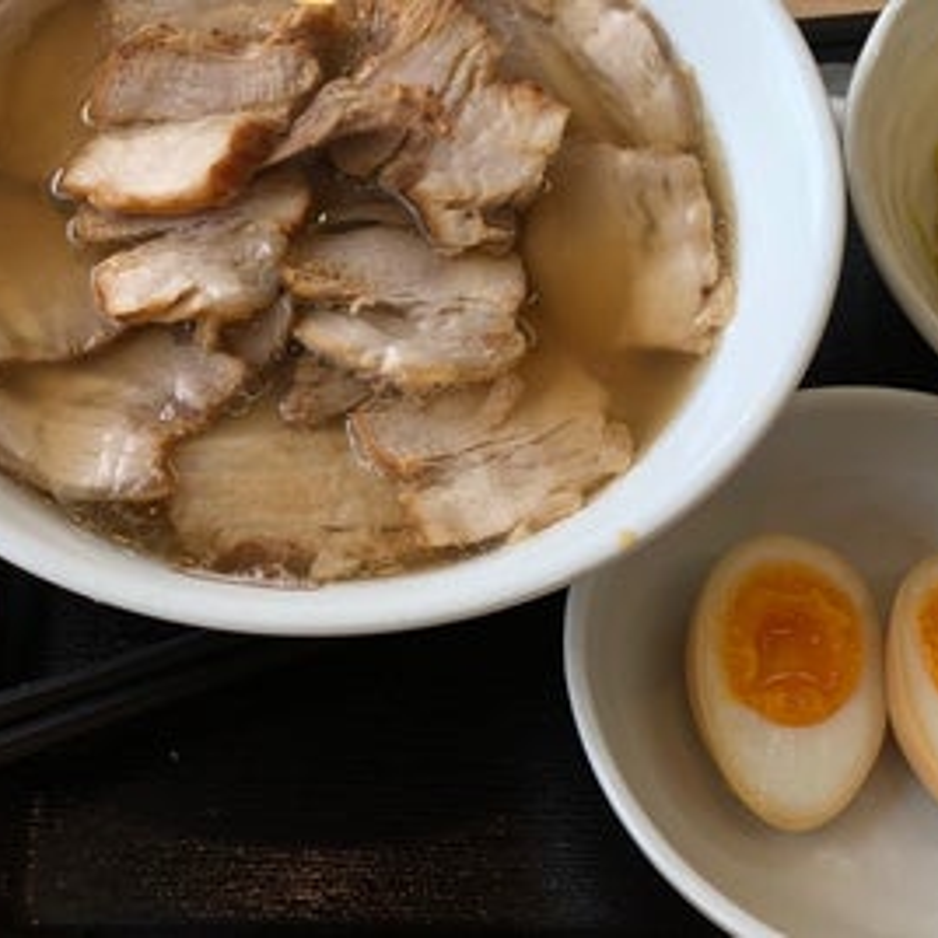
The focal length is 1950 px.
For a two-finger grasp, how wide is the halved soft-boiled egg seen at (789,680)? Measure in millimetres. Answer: 39mm or so.
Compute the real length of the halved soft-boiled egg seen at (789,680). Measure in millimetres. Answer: About 59mm.
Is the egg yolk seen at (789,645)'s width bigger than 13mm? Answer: Yes.
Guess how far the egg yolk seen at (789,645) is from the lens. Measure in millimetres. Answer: Looks like 402mm.
